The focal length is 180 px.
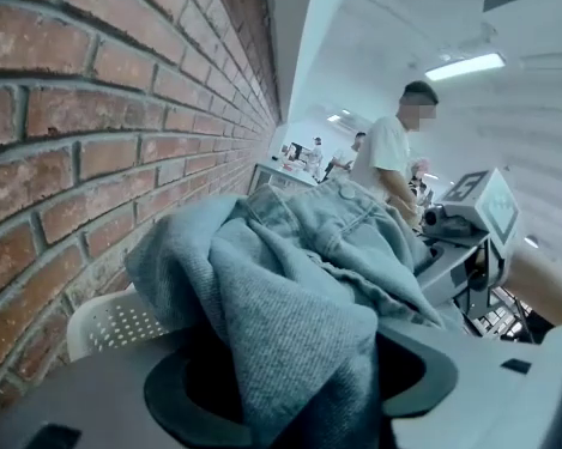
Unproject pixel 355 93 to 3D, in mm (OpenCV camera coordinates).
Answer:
(1196, -2253, 2534)

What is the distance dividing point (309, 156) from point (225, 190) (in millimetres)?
3583

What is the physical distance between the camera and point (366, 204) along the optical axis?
0.412ft

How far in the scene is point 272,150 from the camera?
2.995 metres

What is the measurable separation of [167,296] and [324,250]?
0.096 meters

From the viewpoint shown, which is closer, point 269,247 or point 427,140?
point 269,247

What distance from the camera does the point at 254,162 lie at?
5.876 ft

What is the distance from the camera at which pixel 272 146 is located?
2965mm

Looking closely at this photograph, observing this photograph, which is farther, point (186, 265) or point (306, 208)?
point (306, 208)

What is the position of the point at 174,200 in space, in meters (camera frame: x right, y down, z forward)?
(-0.277, -0.063, 0.441)

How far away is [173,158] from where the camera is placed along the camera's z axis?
0.367m

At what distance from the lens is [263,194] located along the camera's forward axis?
125 mm

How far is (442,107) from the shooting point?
7.340ft

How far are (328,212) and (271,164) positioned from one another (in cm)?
227.4

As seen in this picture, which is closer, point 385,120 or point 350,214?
point 350,214

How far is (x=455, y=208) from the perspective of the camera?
5.27 inches

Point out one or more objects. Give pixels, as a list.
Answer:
- white perforated basket (121, 321)

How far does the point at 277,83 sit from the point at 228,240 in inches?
54.62
